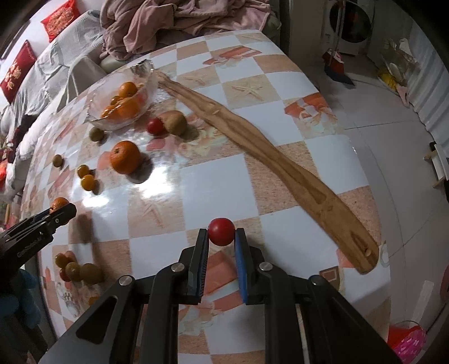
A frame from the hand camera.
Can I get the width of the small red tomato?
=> approximately 1.9 centimetres
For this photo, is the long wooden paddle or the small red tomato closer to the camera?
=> the small red tomato
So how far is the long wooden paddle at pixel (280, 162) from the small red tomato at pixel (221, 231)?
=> approximately 8.0 centimetres
